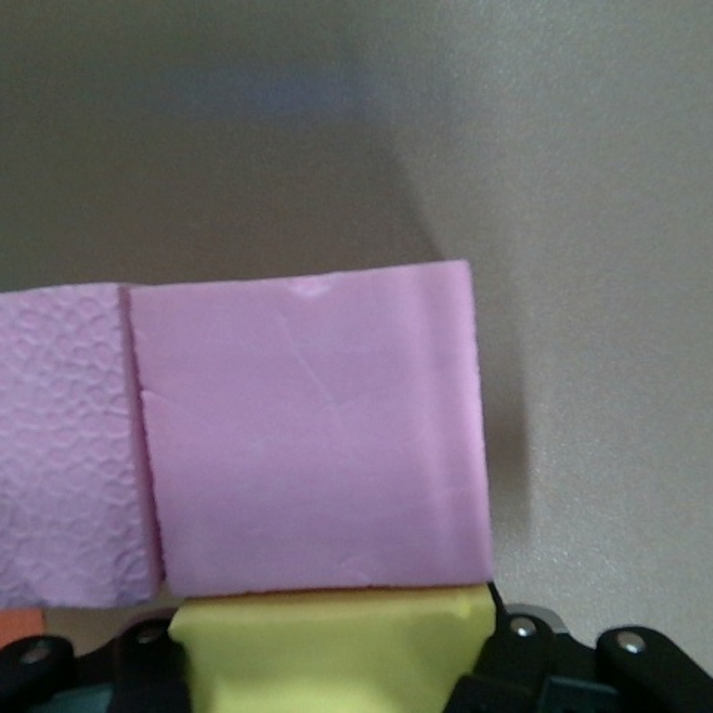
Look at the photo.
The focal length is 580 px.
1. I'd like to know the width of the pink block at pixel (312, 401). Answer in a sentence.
To grasp the pink block at pixel (312, 401), the gripper must open about 6.1cm.
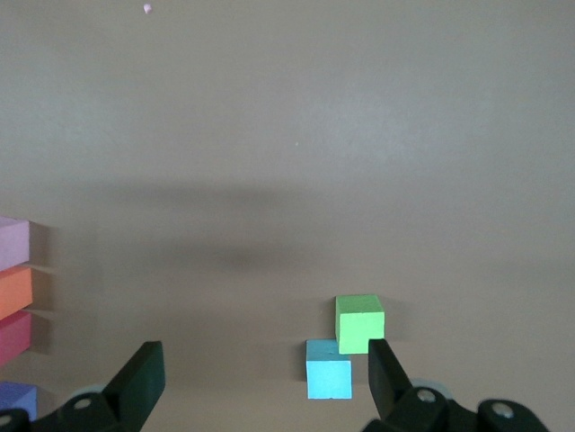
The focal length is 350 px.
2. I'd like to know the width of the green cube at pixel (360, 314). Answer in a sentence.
To grasp the green cube at pixel (360, 314), the gripper must open about 6.3cm.
